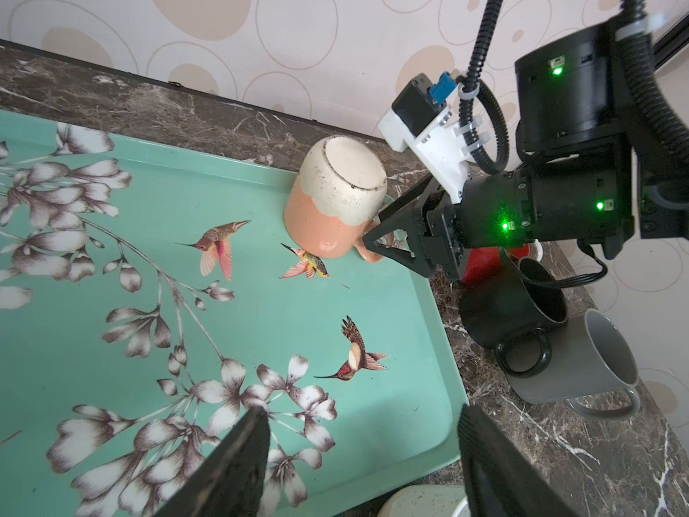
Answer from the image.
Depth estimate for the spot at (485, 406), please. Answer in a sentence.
It's 327 mm away.
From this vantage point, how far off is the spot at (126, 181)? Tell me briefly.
Approximately 275 mm.
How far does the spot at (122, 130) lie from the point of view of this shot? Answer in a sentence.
Its depth is about 304 mm.
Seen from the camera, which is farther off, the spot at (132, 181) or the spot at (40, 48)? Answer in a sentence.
That would be the spot at (40, 48).
